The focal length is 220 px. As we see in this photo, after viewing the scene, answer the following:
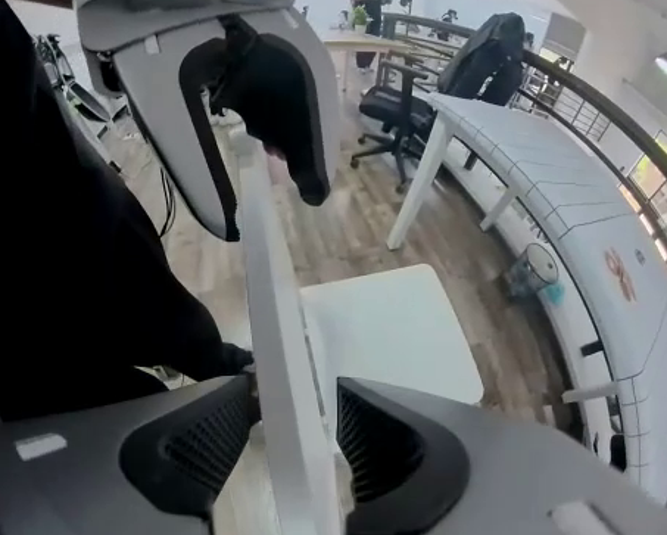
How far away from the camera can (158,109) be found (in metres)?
0.057

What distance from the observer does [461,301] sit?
1061 millimetres

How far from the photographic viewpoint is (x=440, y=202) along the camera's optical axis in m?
1.396

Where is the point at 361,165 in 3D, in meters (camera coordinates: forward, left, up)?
(1.512, -0.213, 0.715)

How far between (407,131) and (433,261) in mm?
734

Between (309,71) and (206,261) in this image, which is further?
(206,261)

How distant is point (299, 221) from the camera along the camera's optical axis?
120.4cm

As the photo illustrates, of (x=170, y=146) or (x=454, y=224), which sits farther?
(x=454, y=224)

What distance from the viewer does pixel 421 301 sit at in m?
0.560

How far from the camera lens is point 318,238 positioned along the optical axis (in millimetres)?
1159

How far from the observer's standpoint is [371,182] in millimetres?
1427

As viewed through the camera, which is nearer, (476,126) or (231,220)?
(231,220)

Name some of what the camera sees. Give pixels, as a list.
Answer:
- backrest (280, 327)

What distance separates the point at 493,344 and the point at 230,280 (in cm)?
130.7

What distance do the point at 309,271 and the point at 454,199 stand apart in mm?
1109

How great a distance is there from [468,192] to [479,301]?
756 mm

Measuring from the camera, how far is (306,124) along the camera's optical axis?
0.100 metres

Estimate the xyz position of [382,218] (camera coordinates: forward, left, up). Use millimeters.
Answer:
(1268, -281, 275)
